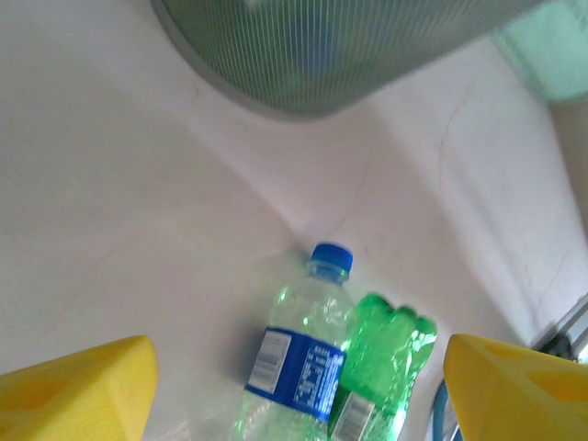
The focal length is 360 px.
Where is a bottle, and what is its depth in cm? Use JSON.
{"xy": [290, 388], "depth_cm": 20.5}
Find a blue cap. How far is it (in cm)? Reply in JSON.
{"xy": [329, 253], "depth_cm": 25.9}
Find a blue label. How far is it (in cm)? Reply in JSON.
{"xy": [297, 369], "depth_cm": 21.0}
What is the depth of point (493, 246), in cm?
42.2
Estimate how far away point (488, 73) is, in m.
0.47
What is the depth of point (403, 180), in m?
0.36
